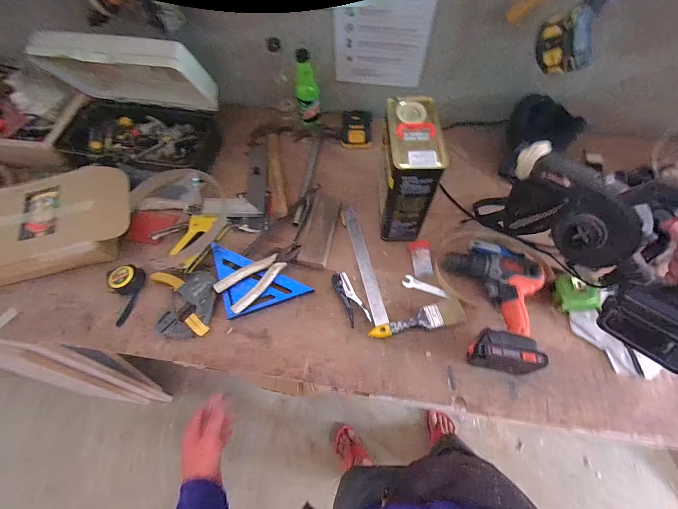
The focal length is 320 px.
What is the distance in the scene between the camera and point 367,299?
65.9 centimetres

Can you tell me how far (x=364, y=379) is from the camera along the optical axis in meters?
0.596

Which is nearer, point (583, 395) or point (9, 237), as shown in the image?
point (583, 395)

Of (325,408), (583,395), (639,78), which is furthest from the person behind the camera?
(325,408)

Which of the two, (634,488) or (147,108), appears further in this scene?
(634,488)

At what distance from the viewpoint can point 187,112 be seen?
85.8cm

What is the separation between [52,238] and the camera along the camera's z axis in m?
0.712

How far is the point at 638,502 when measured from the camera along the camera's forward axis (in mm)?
1139

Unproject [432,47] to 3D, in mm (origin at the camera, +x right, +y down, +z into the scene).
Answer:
(211, -467, 719)

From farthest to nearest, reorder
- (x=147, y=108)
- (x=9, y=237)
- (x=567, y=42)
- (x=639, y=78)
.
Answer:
(x=147, y=108) > (x=9, y=237) > (x=639, y=78) > (x=567, y=42)

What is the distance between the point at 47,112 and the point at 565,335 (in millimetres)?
1386

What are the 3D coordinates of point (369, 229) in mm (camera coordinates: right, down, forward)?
(70, -58, 738)

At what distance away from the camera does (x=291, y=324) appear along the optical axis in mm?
649

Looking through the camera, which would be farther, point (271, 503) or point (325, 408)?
point (325, 408)

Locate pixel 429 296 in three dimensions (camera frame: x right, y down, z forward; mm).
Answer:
(187, 87, 661)

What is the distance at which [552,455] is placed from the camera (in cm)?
119.3

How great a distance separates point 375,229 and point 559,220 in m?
0.362

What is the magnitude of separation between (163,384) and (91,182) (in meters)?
0.909

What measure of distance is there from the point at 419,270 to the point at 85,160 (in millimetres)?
862

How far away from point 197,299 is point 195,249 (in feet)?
0.376

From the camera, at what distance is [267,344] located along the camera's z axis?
2.063 ft

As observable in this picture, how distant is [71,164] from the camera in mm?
809

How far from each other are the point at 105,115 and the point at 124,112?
0.150 feet
